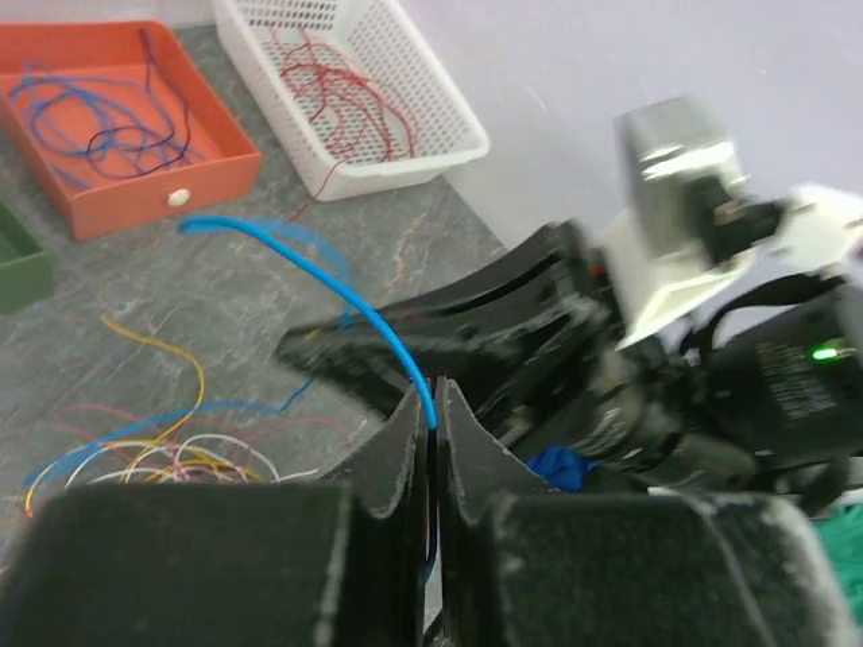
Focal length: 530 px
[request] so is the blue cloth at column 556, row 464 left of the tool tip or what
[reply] no
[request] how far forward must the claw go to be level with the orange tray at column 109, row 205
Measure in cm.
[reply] 29.7 centimetres
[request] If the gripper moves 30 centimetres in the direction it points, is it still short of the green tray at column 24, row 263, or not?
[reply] no
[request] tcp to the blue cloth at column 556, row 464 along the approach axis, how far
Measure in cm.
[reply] 16.2 centimetres
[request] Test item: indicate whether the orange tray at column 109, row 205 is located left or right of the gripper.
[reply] left
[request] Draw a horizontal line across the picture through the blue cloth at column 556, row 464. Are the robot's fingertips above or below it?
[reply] above
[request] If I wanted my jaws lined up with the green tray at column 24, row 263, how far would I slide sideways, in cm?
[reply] 30.9 centimetres left
